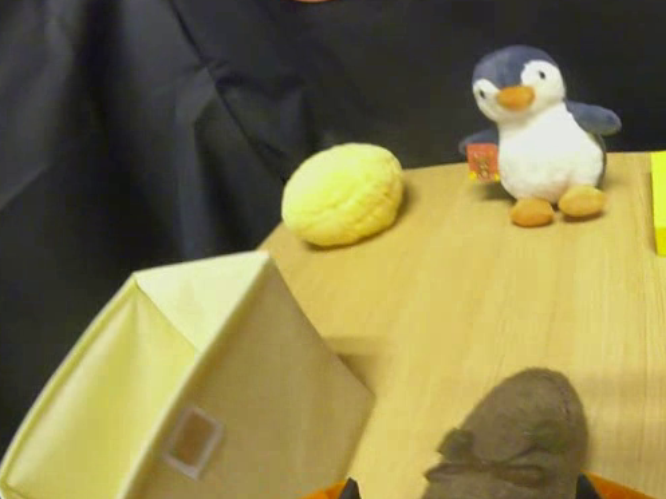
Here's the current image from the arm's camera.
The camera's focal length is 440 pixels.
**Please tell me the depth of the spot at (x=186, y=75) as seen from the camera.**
I'd say 35.2 in.

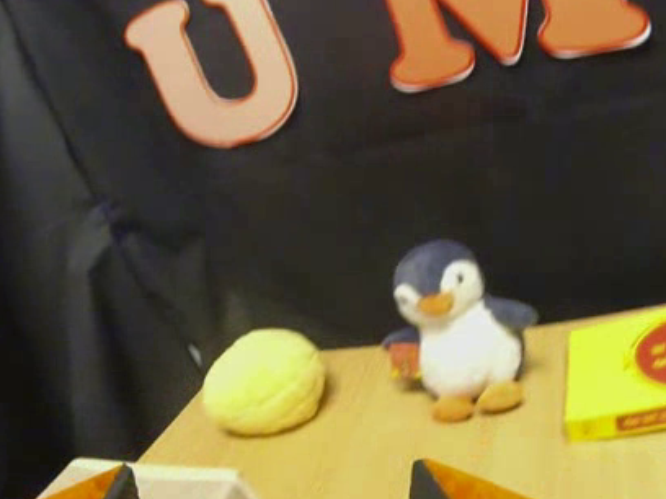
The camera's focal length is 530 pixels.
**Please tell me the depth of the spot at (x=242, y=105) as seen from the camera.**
I'd say 33.5 in.

